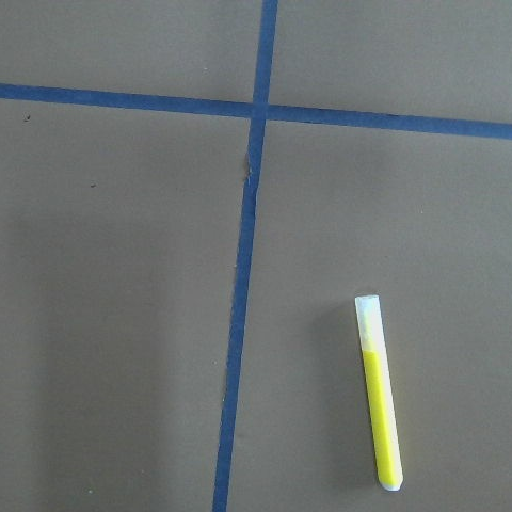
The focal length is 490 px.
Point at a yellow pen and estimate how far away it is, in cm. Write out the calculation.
Pixel: (380, 405)
Edge pixels: (366, 295), (392, 491)
Apparent size = √((392 − 366)² + (491 − 295)²) = 198 px
Physical size ≈ 13.4 cm
Distance from the camera = focal length × physical size / apparent size = 490 × 13.4 / 198 = 33.2 cm
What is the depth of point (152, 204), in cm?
34.1
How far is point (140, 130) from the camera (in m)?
0.34
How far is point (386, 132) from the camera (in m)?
0.33
